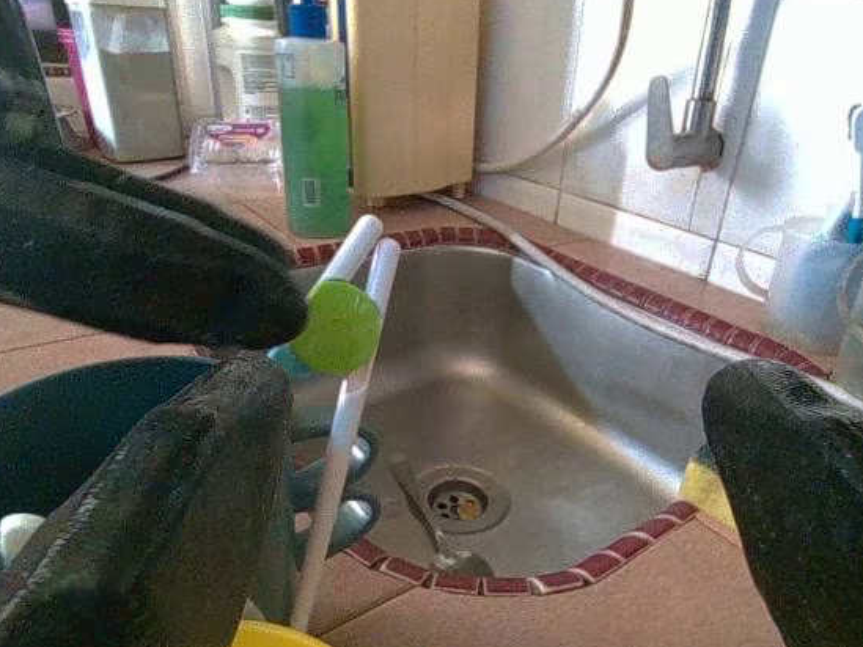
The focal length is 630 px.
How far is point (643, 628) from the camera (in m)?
0.226
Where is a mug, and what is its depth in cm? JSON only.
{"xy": [30, 443], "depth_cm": 17.7}
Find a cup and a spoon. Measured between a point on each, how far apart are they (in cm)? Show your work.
Cup: at (813, 263), depth ≈ 40.8 cm
Spoon: at (456, 561), depth ≈ 44.4 cm
Difference in the image plane ≈ 30.9 cm
Depth difference = 44.4 - 40.8 = 3.6 cm
Total distance = √(difference in the image plane² + depth difference²) = √(30.9² + 3.6²) = 31.1 cm
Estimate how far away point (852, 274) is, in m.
0.376
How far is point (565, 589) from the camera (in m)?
0.241
